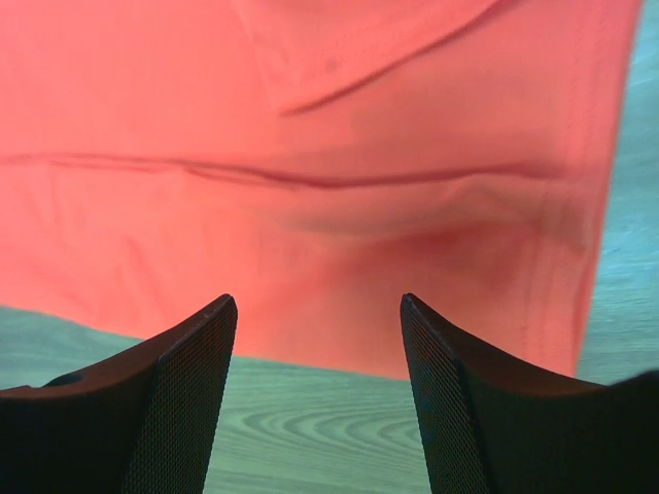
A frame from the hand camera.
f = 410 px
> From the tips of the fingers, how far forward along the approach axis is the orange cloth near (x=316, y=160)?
approx. 7.0 cm
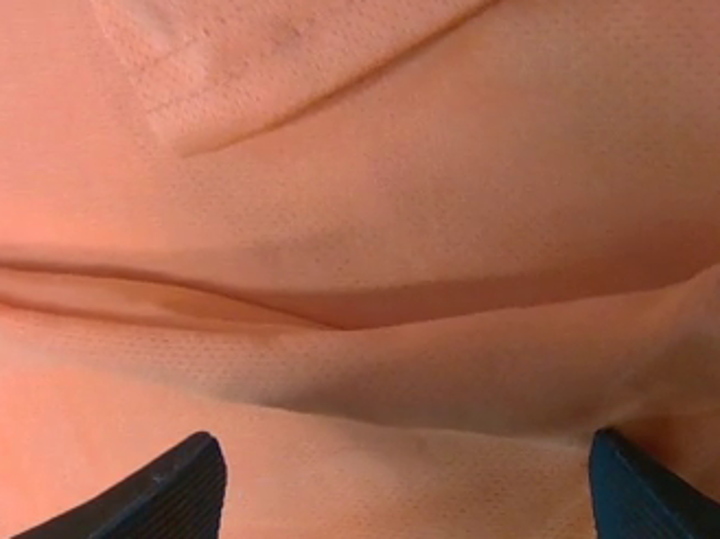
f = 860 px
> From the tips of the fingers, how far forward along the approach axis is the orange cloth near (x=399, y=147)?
approx. 3.0 cm
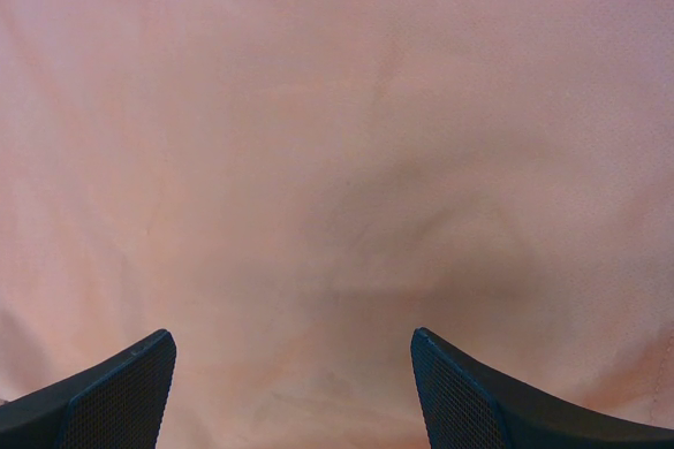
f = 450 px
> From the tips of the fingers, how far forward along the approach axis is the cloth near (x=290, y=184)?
approx. 7.9 cm
